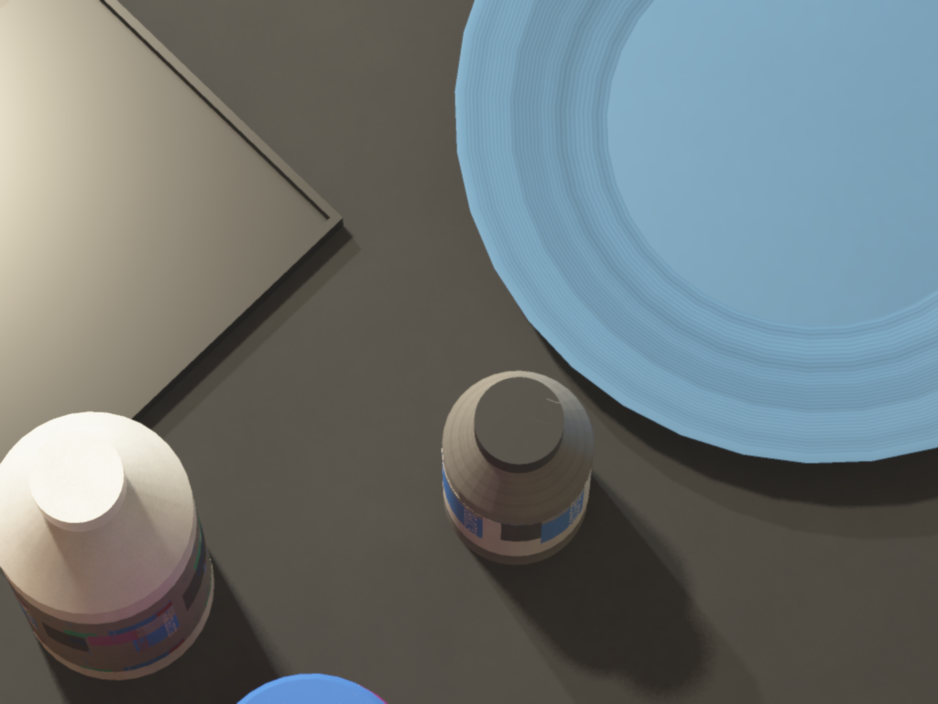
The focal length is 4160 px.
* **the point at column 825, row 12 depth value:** 1.53 m
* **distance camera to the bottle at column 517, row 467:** 1.38 m
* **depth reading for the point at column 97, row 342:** 1.49 m
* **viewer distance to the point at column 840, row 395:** 1.48 m
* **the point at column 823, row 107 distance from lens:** 1.52 m
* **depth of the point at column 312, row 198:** 1.50 m
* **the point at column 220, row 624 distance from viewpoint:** 1.47 m
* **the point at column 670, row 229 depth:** 1.50 m
